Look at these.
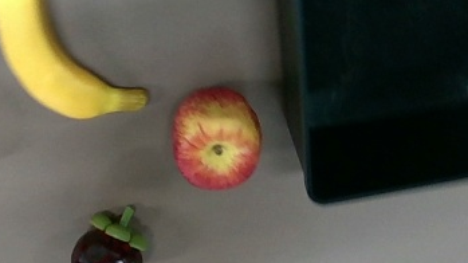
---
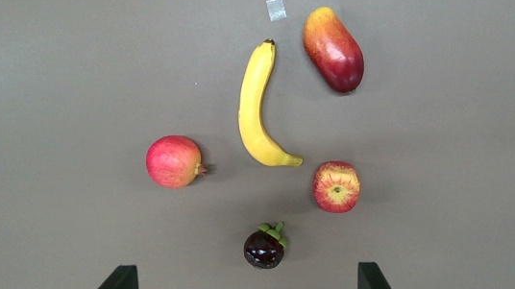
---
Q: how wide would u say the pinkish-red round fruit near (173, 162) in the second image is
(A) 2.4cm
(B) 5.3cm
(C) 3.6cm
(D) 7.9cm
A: D
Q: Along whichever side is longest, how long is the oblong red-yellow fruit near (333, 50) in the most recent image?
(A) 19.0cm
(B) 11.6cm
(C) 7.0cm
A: B
